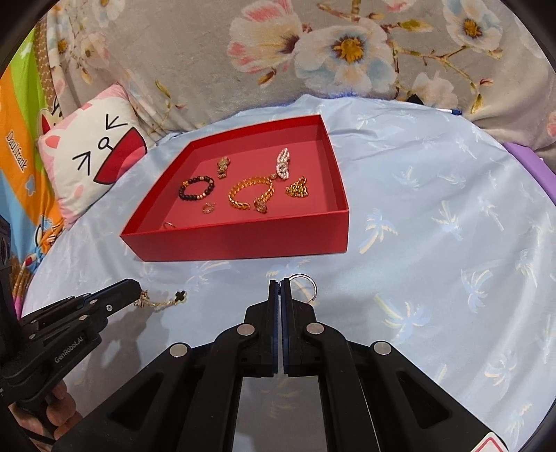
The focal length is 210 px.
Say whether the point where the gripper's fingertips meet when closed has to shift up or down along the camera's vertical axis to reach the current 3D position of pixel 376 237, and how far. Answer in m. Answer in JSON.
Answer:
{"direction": "up", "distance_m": 0.033}

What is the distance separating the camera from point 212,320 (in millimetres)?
165

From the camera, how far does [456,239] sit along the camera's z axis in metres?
0.16

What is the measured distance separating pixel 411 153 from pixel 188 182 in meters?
0.35

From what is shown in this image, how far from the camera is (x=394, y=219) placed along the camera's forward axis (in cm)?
19.8

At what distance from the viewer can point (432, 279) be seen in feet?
0.48

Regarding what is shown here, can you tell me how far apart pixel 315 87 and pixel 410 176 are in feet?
1.06

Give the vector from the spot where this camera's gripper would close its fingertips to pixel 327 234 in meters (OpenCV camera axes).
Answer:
(0.037, -0.036, 0.040)

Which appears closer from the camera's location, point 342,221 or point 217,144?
point 342,221

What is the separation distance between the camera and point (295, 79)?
1.295 feet

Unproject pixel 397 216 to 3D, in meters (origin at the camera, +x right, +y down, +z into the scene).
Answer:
(0.122, -0.018, 0.200)

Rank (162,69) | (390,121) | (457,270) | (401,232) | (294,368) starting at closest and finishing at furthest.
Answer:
(294,368), (457,270), (401,232), (390,121), (162,69)

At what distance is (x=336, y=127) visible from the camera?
0.34 meters

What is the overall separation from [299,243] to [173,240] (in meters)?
0.12

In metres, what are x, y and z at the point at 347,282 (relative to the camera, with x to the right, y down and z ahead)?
(0.055, 0.040, 0.166)

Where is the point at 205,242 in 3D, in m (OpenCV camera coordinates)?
(-0.067, 0.007, 0.187)

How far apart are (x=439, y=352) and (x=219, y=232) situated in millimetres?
200

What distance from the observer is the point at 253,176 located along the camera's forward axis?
0.988ft

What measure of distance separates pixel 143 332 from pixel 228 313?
95 millimetres

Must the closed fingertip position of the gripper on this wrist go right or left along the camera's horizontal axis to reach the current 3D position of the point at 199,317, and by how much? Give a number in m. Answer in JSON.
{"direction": "left", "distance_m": 0.070}

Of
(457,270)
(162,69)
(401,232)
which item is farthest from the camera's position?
(162,69)

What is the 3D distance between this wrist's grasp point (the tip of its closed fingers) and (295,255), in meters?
0.07

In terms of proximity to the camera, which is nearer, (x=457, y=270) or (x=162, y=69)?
(x=457, y=270)

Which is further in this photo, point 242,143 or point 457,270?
point 242,143

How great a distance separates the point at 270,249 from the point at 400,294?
11.7 cm

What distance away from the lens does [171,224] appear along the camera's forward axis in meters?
0.26

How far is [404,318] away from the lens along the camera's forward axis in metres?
0.13
